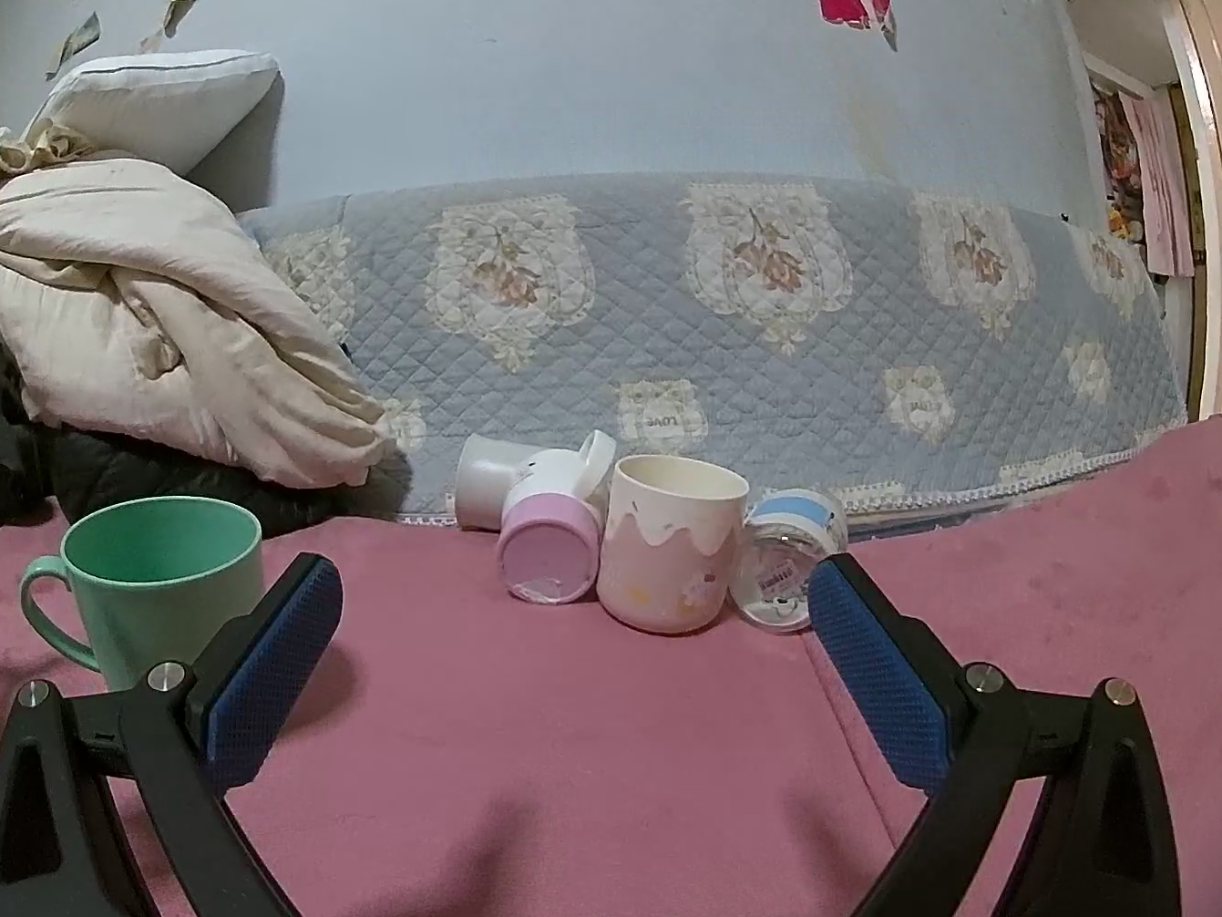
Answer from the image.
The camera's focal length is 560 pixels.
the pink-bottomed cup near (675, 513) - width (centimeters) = 7.9
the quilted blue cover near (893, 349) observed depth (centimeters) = 55.2
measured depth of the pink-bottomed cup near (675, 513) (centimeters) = 29.6
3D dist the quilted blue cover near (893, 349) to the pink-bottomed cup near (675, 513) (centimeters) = 41.0
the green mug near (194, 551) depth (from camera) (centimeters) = 21.0
